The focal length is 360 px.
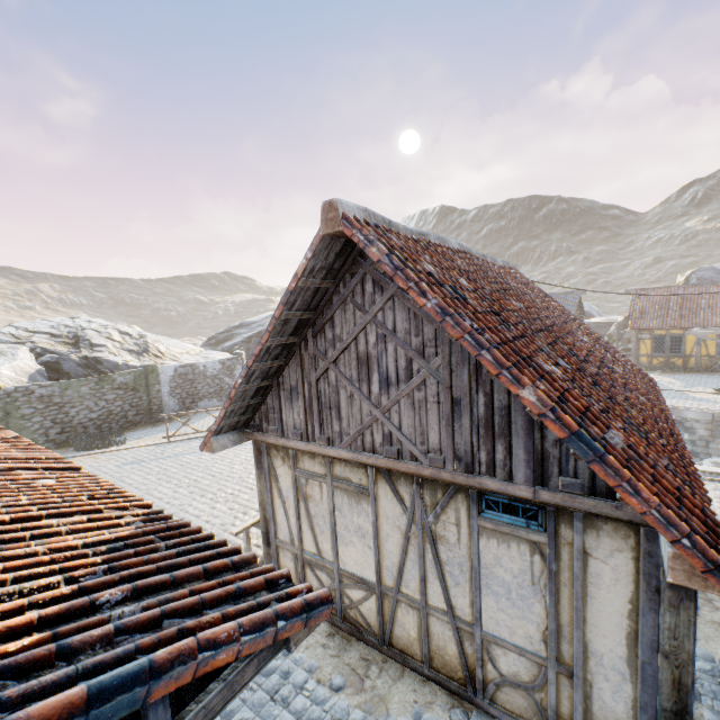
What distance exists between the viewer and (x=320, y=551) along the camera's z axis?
581 centimetres

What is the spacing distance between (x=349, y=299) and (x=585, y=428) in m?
2.86

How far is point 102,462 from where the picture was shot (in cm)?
1405

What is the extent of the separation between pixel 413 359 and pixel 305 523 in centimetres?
360

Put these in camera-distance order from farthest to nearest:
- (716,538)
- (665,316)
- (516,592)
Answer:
1. (665,316)
2. (516,592)
3. (716,538)

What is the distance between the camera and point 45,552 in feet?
7.86

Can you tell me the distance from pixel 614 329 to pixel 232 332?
40.4 metres

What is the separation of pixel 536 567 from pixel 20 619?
13.8 feet

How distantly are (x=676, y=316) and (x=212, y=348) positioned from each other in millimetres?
42208

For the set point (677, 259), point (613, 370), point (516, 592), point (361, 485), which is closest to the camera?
point (516, 592)

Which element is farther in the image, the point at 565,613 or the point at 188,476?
the point at 188,476

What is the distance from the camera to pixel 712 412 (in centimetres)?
1520

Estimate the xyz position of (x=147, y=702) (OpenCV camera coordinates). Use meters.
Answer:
(-0.86, 1.39, 1.46)

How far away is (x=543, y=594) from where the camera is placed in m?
3.84

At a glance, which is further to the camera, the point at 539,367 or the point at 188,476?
the point at 188,476

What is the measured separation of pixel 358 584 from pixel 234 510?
550 cm

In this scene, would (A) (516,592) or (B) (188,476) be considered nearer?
(A) (516,592)

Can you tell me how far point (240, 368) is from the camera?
24.7m

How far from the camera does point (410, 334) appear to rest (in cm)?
409

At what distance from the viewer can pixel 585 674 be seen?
3.70 m

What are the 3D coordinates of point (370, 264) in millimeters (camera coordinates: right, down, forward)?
(126, -1118, 4234)

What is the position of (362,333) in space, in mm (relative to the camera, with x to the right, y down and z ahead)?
(35, -328, 4469)

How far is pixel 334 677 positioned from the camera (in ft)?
16.2
